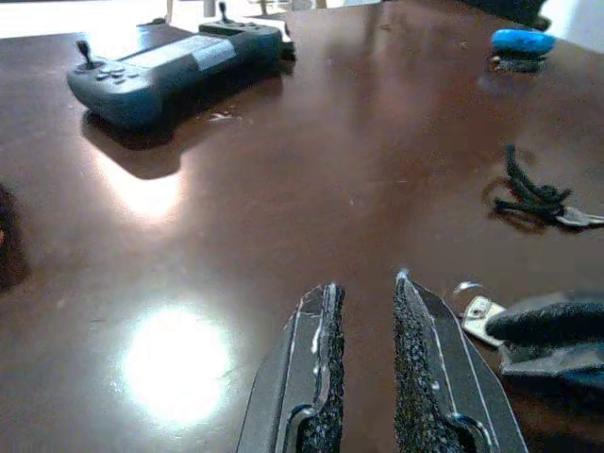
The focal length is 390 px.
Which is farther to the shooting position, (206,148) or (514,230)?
(206,148)

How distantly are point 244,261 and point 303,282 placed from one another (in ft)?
0.112

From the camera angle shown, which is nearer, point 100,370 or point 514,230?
point 100,370

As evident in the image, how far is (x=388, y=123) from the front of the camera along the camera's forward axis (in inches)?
12.75

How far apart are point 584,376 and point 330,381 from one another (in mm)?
116

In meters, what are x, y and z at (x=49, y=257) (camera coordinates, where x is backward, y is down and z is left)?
(-0.205, 0.017, 0.137)

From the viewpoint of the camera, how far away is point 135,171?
264mm

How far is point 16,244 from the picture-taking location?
21.0cm

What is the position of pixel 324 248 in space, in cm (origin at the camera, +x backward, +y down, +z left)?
(-21.7, 1.3, -1.1)

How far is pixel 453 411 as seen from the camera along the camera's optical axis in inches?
2.53

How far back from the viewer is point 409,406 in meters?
0.074

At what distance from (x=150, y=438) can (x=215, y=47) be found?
310mm

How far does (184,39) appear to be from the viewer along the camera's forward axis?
35.7 cm

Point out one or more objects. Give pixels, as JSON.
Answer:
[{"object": "small silver key", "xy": [480, 316]}, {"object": "black cord", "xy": [533, 197]}]

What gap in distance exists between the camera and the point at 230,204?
0.241 m

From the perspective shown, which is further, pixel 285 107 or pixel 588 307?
pixel 285 107

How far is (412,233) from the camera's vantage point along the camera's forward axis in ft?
0.750

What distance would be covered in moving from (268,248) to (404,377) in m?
0.143
